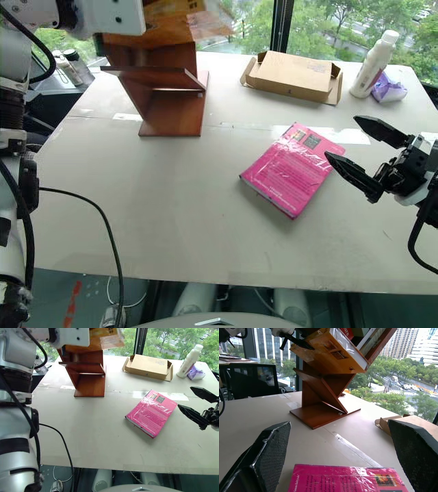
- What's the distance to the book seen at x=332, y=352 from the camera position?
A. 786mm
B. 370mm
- B
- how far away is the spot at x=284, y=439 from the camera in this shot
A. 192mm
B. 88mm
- B
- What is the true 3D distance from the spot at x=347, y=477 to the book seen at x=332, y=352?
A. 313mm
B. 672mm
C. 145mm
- A
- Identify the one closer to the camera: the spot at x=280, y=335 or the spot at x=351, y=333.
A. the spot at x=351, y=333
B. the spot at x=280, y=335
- B
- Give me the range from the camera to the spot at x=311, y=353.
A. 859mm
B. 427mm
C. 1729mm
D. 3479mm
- B
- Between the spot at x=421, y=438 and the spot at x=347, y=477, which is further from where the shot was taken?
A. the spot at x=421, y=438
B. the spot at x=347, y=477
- B
